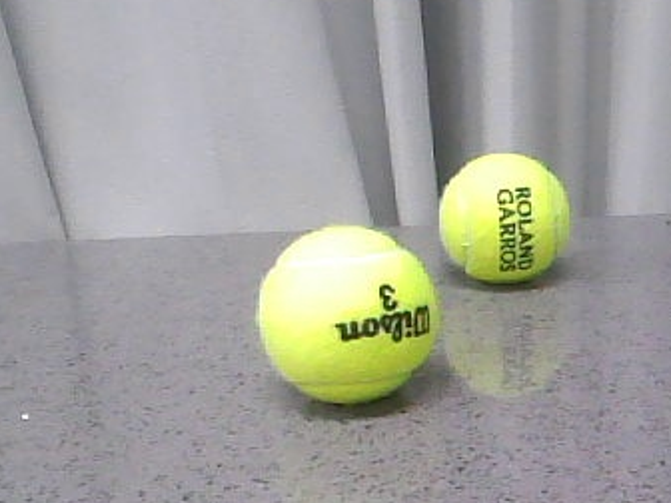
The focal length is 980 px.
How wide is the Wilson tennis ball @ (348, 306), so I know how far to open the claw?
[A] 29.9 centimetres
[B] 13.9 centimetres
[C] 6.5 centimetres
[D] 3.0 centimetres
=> [C] 6.5 centimetres
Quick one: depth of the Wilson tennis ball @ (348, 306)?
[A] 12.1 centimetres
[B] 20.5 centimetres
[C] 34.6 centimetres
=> [C] 34.6 centimetres
